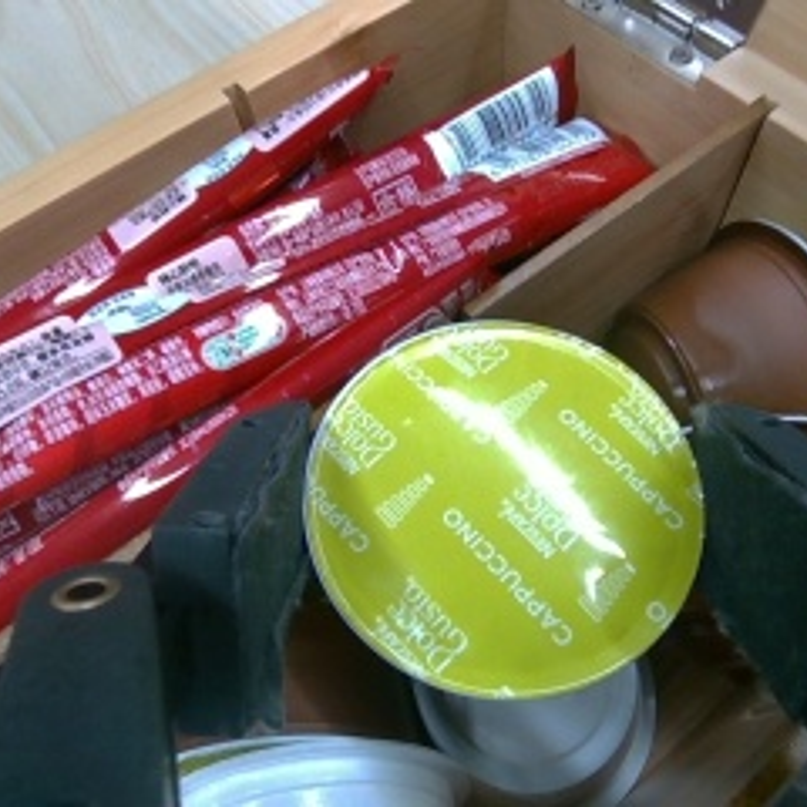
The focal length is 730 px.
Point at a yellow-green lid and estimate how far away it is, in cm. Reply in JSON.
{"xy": [502, 506], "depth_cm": 8.1}
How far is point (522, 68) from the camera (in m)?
0.169
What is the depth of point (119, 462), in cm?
11.3
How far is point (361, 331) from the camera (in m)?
0.110
